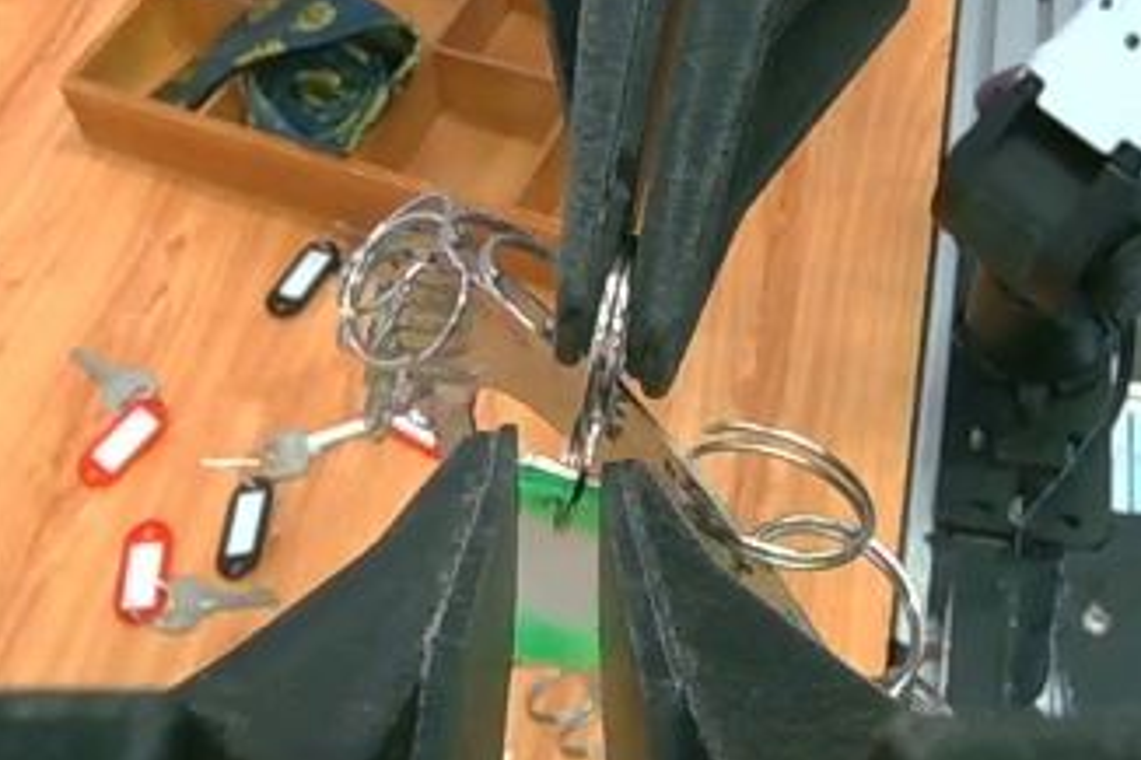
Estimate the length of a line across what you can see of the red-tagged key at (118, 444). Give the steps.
Physical span ≈ 4.8 cm
Edge pixels: (84, 479), (160, 403)
Span in the image = √((160 − 84)² + (479 − 403)²) = 107 px
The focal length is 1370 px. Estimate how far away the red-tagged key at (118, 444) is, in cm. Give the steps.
Distance from the camera = focal length × physical span ÷ span in the image = 1370 × 4.8 ÷ 107 = 61.5 cm
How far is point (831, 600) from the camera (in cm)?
55.8
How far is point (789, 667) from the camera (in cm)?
8.6
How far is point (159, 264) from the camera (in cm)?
68.7
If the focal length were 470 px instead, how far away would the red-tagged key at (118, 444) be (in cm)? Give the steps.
Distance from the camera = focal length × physical span ÷ span in the image = 470 × 4.8 ÷ 107 = 21.1 cm
